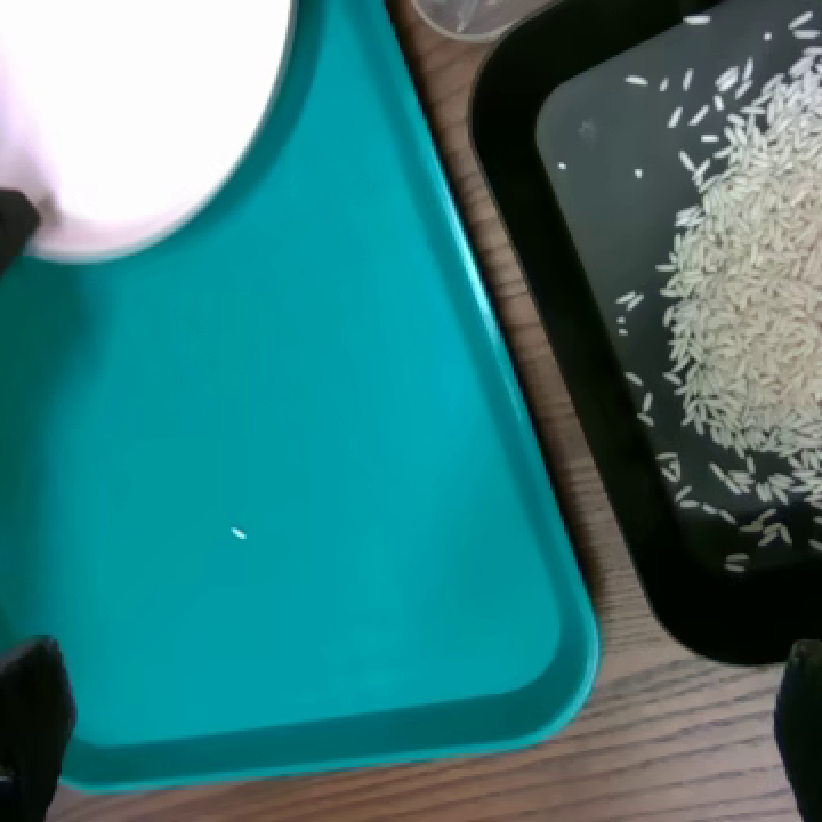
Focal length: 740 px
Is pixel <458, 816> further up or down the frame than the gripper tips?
down
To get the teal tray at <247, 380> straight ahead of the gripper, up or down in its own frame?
down
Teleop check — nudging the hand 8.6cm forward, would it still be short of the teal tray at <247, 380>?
yes
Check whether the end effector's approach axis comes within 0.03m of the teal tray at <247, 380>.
no
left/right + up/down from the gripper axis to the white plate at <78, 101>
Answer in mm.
left: 130mm; up: 61mm
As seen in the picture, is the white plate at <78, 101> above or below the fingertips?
above
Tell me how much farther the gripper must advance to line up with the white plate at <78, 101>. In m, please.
0.23m
